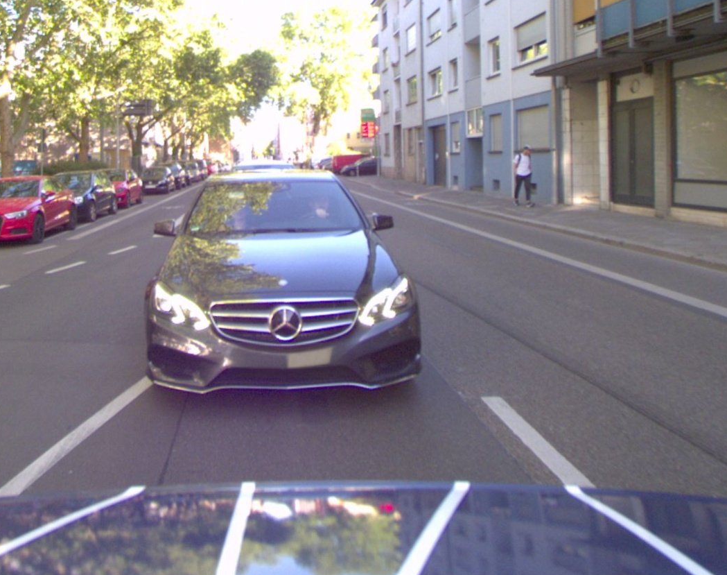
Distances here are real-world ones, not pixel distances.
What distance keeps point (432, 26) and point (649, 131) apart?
18740 mm

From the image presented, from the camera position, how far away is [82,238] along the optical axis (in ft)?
45.3

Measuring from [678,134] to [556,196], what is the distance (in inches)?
190

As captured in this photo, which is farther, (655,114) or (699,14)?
(655,114)

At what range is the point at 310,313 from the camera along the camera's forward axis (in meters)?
3.77

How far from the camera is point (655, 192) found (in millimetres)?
15295

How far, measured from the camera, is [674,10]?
1132cm

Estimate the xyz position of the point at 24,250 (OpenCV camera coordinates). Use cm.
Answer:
(-691, -68, 1192)

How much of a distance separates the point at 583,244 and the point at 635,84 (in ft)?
15.9

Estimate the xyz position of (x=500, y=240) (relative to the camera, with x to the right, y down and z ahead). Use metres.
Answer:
(2.62, -1.05, 13.54)

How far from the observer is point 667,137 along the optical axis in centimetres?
1441

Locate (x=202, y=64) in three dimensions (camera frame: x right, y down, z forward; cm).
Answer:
(-840, -1144, 3044)

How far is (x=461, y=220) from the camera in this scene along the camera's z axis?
17.7m

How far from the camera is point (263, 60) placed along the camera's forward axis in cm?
4662

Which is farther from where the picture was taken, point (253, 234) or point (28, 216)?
point (28, 216)

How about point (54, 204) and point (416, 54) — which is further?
point (416, 54)

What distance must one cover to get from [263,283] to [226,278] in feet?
0.89

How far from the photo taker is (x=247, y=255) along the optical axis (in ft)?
16.0

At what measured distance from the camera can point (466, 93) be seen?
26.7 metres

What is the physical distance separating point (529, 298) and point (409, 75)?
30009mm

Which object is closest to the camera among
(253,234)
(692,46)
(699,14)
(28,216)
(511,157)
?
(253,234)

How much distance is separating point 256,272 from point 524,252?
8379 millimetres

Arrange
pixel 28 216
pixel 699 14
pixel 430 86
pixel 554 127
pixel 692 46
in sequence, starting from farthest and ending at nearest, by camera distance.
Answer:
pixel 430 86 → pixel 554 127 → pixel 692 46 → pixel 28 216 → pixel 699 14
